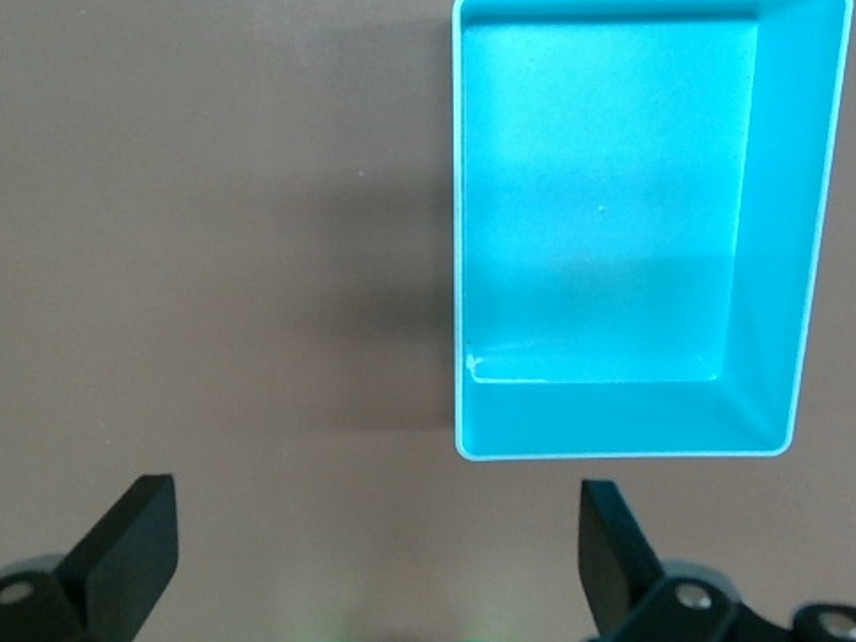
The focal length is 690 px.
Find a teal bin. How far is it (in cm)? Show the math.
Position in the image: (644, 130)
Edge pixels: (456, 222), (821, 219)
Apparent size = sqrt((821 - 456)^2 + (222 - 219)^2) = 365 px
Physical size ≈ 25.6 cm
Depth = focal length * physical size / apparent size = 690 * 25.6 / 365 = 48.4 cm
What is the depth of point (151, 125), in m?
0.529
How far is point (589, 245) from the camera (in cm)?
55.2
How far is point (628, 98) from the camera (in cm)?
52.2
